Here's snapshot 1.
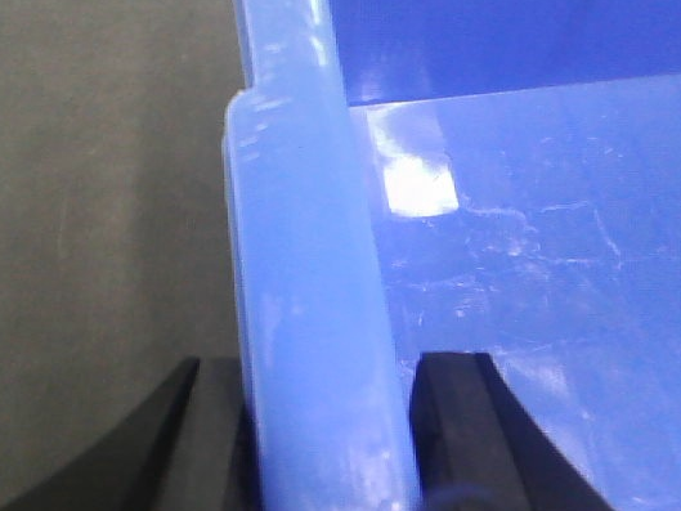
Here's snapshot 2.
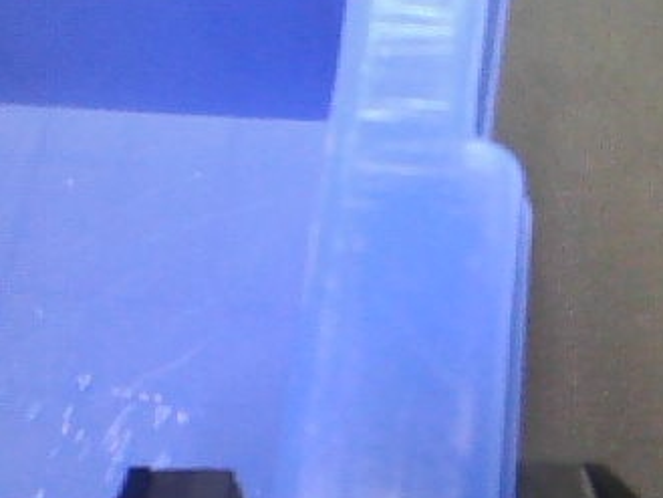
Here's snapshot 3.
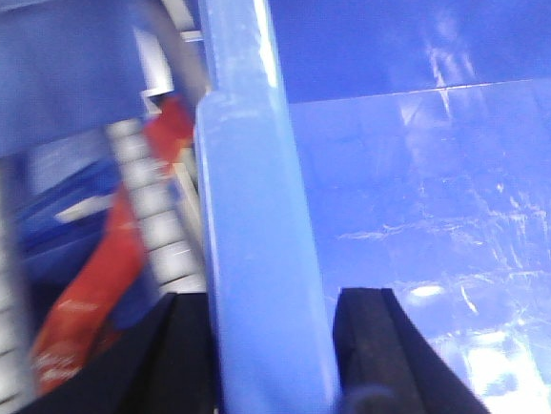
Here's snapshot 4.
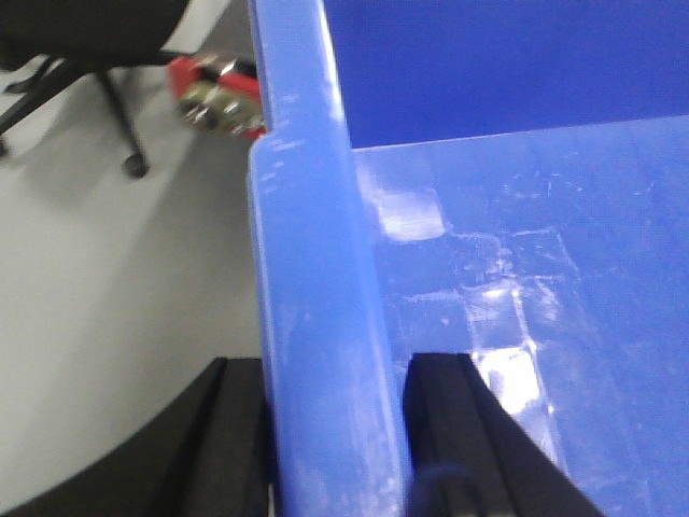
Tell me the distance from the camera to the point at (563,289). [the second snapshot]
564 millimetres

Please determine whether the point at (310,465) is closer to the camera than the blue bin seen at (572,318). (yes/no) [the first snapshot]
yes

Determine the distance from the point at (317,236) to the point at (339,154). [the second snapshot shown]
10 millimetres

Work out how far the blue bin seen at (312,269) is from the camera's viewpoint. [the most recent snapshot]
106 millimetres

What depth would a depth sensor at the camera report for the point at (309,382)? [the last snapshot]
93 millimetres

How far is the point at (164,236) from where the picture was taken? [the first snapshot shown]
490 millimetres

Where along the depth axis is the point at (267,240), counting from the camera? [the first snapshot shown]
102 millimetres

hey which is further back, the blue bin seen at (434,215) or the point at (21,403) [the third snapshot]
the point at (21,403)

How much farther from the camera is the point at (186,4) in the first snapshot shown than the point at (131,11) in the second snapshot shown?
338 millimetres

